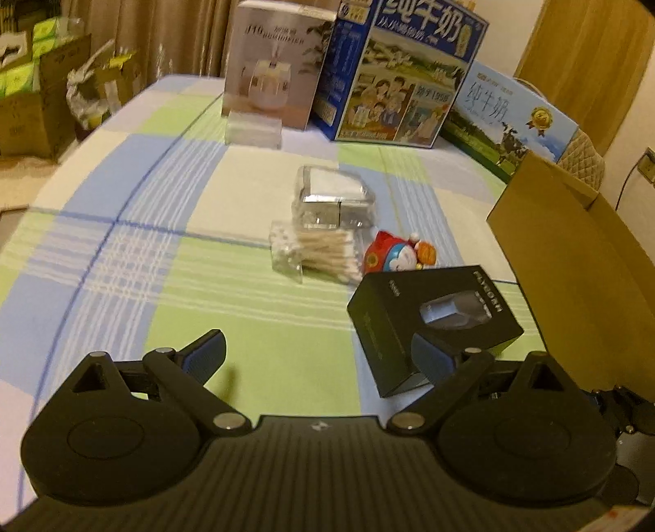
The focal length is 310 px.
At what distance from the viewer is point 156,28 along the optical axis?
0.94m

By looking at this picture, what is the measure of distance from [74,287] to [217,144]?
0.808 feet

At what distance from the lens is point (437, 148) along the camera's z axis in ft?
1.75

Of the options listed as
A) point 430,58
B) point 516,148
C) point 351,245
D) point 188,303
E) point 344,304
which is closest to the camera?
point 188,303

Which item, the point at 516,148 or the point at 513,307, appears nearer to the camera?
the point at 513,307

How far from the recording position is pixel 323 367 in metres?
0.20

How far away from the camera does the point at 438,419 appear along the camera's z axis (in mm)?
60

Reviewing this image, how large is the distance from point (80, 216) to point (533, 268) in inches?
19.01

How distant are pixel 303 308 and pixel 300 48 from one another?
0.33 m

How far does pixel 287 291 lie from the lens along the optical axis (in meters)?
0.23

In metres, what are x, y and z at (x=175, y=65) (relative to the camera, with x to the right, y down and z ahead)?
(-0.686, -0.922, 1.120)

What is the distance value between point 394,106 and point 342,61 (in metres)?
0.11

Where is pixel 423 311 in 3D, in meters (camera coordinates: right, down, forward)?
(0.069, 0.035, 0.194)

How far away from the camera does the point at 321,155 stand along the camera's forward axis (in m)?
0.39

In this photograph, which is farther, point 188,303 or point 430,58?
point 430,58

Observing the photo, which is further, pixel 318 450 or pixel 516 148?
pixel 516 148

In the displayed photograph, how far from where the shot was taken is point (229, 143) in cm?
35.5

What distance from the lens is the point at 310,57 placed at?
0.34 m

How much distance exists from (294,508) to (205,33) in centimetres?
150.8

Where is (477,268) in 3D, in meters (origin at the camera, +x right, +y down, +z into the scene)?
(0.138, 0.008, 0.244)

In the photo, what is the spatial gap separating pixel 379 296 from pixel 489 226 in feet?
0.94

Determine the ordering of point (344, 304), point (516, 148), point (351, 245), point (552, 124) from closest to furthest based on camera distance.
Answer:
1. point (344, 304)
2. point (351, 245)
3. point (552, 124)
4. point (516, 148)

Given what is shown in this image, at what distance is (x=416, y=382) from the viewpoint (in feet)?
0.59
